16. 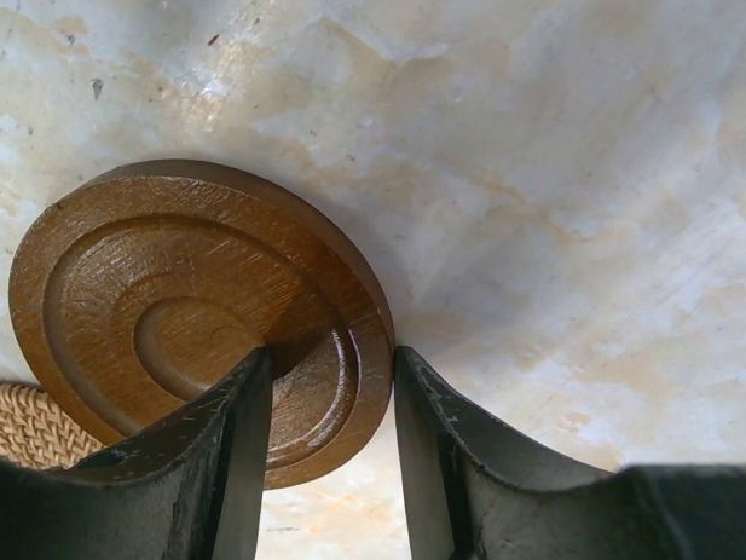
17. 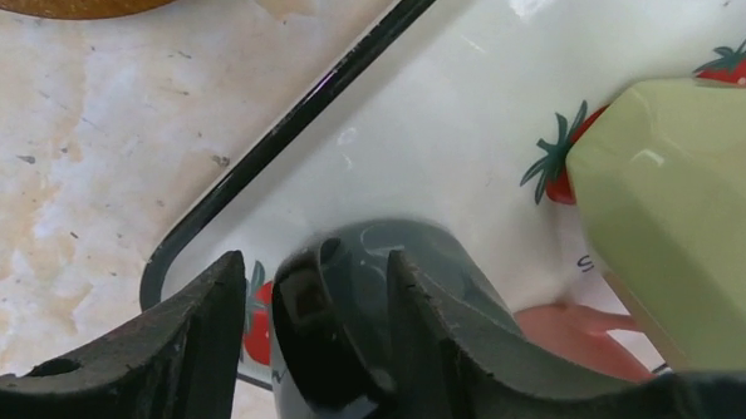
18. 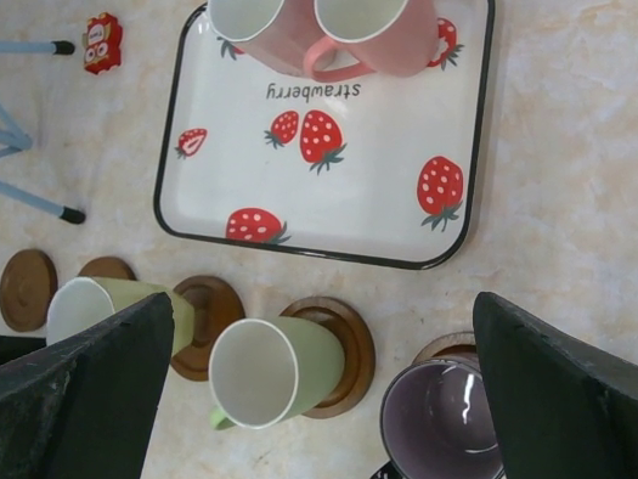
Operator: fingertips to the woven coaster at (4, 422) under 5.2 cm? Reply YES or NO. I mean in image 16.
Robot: NO
